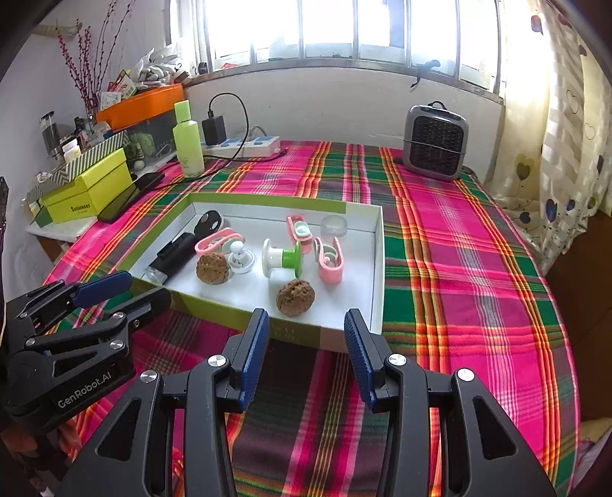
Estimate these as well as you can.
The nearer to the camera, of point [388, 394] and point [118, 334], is point [388, 394].
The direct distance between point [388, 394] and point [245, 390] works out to 5 centimetres.
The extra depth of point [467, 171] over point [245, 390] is 36 centimetres.
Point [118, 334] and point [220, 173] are 37 centimetres apart.
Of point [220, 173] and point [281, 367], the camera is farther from point [220, 173].
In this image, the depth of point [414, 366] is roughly 7 centimetres.
